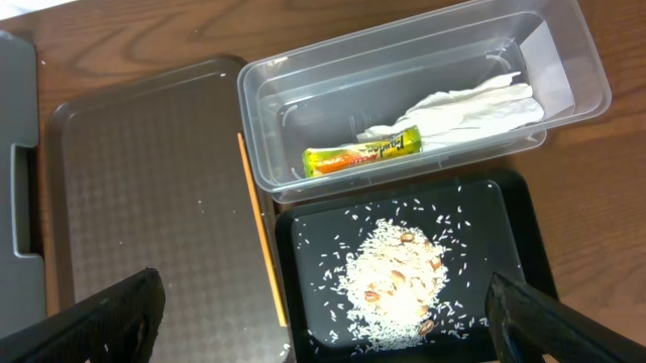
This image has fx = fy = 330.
Given the spot at pixel (66, 319) and the wrapper seen at (364, 156), the farther one from the lens is the wrapper seen at (364, 156).
Of the spot at pixel (231, 269) and the spot at pixel (82, 337), the one farther from the camera is the spot at pixel (231, 269).
In the real scene, the wrapper seen at (364, 156) and the spot at pixel (82, 337) are separated by 32.1 cm, point to point.
The estimated depth of the spot at pixel (279, 280) from the camera is 38.4 cm.
Going straight from the spot at pixel (231, 269) to the spot at pixel (168, 84) covers 26.3 cm.
